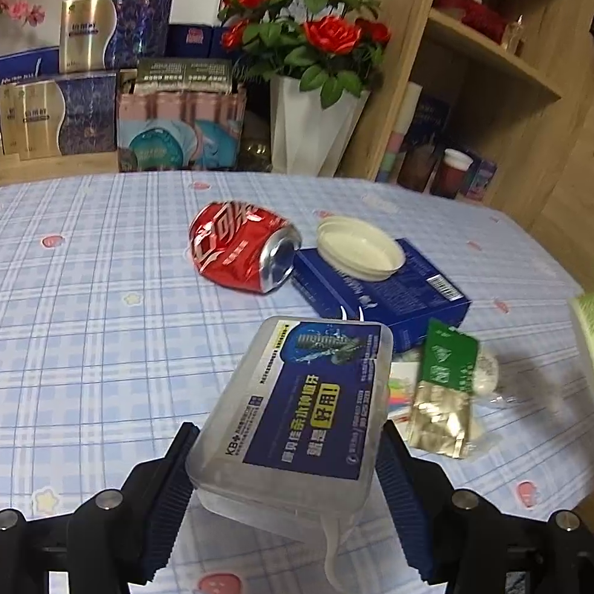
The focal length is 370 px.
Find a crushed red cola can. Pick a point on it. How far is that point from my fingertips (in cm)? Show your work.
Where the fingertips would meet: at (284, 428), depth ≈ 13.1 cm
Crushed red cola can: at (241, 247), depth ≈ 34.5 cm
Ahead = object depth - fingertip depth = 34.5 - 13.1 = 21.4 cm
Right of the fingertips ≈ -4.1 cm
Down from the fingertips ≈ -11.4 cm
Distance = √(ahead² + right² + down²) = √(21.4² + (-4.1)² + (-11.4)²) = 24.6 cm
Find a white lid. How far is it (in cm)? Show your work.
Position in the image: (359, 247)
Edge pixels: (316, 233), (401, 267)
Size in pixels = √((401 - 316)² + (267 - 233)²) = 92 px
Physical size ≈ 9.1 cm
Depth = focal length × physical size / size in pixels = 370 × 9.1 / 92 = 36.6 cm
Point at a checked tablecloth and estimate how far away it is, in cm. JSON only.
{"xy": [15, 353], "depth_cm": 24.5}
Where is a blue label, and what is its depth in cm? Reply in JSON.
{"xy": [299, 408], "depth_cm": 11.0}
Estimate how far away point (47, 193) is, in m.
0.421
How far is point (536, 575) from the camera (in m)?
0.052
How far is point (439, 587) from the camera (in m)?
0.195
